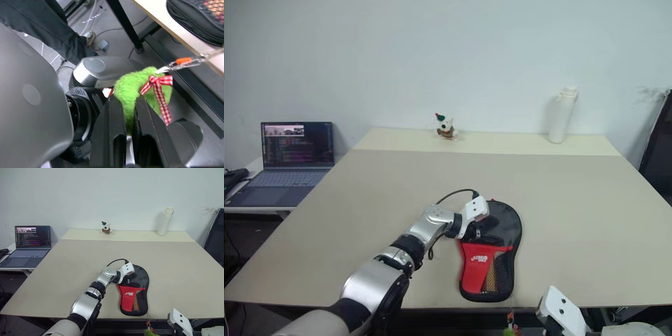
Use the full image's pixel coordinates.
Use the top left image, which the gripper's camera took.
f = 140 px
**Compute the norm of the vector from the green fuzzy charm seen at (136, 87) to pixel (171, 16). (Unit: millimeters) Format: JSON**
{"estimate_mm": 182}

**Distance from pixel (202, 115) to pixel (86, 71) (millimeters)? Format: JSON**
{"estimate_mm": 730}

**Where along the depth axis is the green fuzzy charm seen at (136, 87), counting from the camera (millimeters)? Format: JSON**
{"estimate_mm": 90}

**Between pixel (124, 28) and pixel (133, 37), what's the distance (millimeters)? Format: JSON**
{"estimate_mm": 106}

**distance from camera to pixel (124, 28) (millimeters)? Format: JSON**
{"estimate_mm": 791}

